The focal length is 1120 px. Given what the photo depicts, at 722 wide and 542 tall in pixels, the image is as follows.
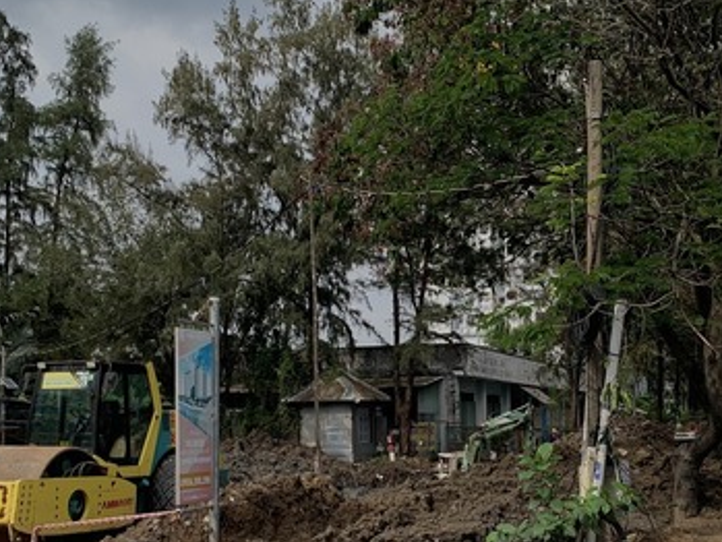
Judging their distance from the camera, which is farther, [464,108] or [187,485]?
[464,108]

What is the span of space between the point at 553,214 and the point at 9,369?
957 inches

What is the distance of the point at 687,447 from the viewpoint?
1713 cm

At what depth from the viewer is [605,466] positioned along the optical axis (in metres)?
11.2

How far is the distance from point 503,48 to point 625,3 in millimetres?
1766

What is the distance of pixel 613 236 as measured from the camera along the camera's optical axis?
14582mm

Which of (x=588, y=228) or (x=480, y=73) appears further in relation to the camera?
(x=480, y=73)

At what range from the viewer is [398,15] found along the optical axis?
62.6 feet

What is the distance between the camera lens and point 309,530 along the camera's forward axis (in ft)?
48.6

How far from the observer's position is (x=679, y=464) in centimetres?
1688

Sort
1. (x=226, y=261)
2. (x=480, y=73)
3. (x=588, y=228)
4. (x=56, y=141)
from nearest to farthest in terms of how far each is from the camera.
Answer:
(x=588, y=228) → (x=480, y=73) → (x=226, y=261) → (x=56, y=141)

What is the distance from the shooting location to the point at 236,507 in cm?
1458

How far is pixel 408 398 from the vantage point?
122 ft

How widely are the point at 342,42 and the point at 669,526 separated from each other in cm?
2537

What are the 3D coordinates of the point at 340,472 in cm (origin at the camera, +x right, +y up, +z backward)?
(-56, -550, -3016)

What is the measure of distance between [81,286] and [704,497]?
78.4ft

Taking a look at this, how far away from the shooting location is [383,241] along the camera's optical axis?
62.8 feet

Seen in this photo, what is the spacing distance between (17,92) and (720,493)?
35132 mm

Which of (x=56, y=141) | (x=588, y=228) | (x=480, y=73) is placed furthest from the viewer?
(x=56, y=141)

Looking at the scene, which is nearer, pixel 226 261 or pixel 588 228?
pixel 588 228

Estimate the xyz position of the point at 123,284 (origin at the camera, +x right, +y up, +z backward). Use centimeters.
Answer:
(-747, -46, -3572)

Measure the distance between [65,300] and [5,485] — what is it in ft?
74.6

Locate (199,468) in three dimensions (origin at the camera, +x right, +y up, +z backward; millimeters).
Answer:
(-1906, -2341, -13176)
